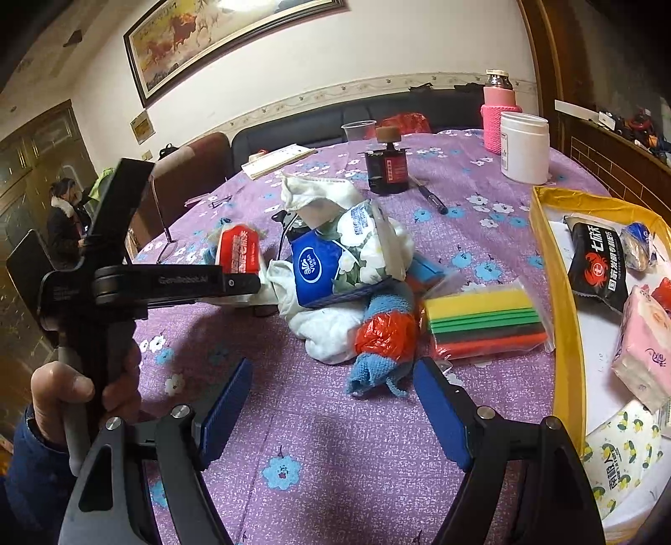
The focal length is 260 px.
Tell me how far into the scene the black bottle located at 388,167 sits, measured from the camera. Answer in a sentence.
The black bottle located at 388,167 has a depth from the camera of 30 cm.

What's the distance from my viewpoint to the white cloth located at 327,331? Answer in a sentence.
In camera coordinates, the white cloth located at 327,331 has a depth of 16 cm.

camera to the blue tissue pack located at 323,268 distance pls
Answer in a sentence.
The blue tissue pack located at 323,268 sits 17 cm from the camera.

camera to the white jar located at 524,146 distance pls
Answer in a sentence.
From the lens, the white jar located at 524,146 is about 25 cm away.

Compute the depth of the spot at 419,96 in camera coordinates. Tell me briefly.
The spot at 419,96 is at a depth of 111 cm.

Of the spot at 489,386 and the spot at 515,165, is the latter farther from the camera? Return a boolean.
true

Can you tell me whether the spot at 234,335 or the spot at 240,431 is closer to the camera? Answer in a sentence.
Of the spot at 234,335 and the spot at 240,431, the shallower in depth is the spot at 240,431.

